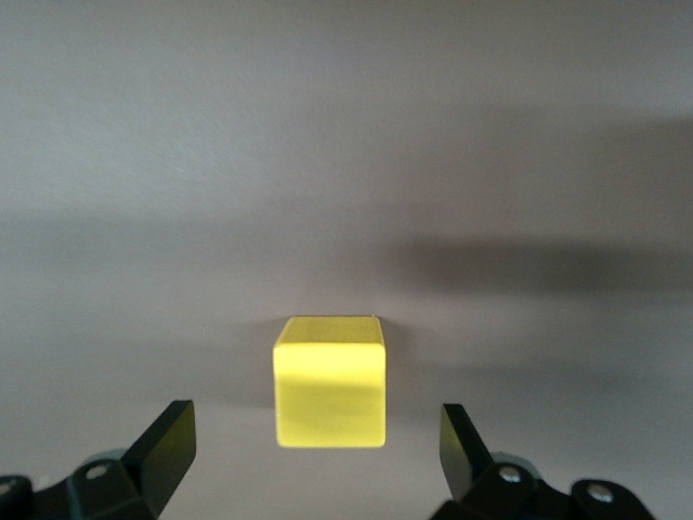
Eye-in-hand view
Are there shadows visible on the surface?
Yes, there are shadows visible on the surface.
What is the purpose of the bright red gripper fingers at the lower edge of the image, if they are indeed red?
The gripper fingers at the lower edge are black rather than red, and they appear to be intended for grasping objects.
what is distance of pixel x=663, y=131 to the camera
About 21.9 cm
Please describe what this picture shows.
The picture shows a yellow block with rounded edges on a plain grey surface, with two black gripper fingers visible at the bottom corners.
Work out which of the block at x=330, y=381 and pixel x=132, y=289 is closer to the camera.
The block at x=330, y=381
Give me the direct distance from the block at x=330, y=381 to pixel x=122, y=294.
About 13.3 cm
